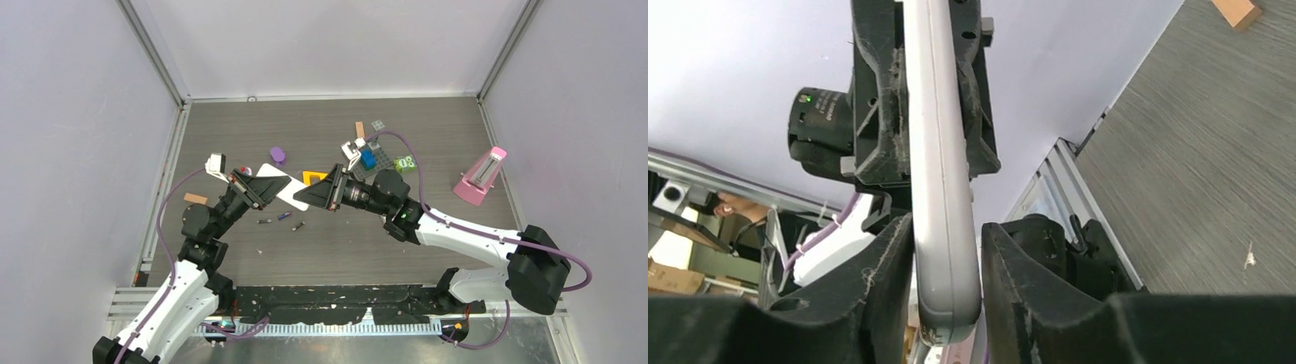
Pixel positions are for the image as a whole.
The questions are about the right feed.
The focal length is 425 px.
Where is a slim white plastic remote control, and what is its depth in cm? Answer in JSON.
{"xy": [939, 191], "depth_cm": 11.8}
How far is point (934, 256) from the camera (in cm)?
10.9
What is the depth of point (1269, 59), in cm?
39.5
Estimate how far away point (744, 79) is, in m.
0.644
